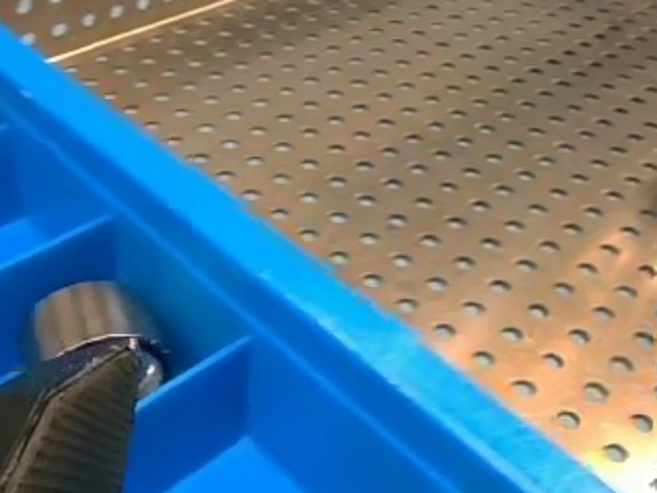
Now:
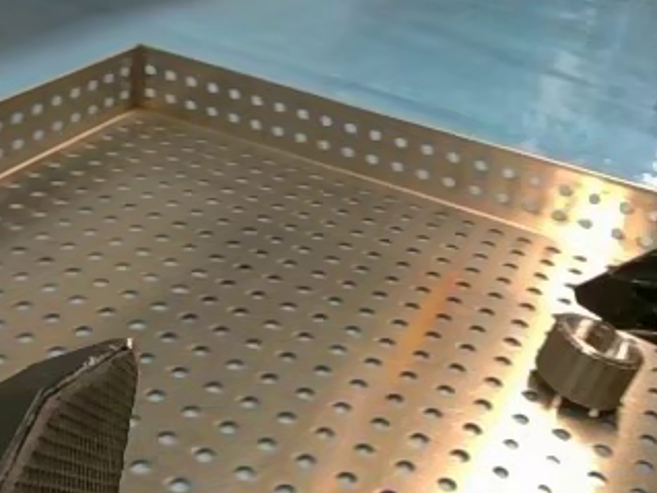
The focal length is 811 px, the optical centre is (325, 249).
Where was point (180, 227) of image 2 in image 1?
[541, 2]
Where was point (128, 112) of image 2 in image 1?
out of view
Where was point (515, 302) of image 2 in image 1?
out of view
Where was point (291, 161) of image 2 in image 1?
out of view
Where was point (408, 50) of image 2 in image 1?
out of view
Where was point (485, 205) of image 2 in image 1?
out of view
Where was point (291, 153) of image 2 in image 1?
out of view
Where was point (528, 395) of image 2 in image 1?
out of view
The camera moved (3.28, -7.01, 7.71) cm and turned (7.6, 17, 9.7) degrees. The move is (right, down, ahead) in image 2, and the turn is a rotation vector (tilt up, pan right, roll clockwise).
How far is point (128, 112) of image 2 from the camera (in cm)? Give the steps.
Same point in image 1: out of view, so can't triangulate
Depth by eye: about 48.3 cm
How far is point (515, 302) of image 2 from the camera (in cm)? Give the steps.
Same point in image 1: out of view, so can't triangulate
Depth by eye: about 35.8 cm
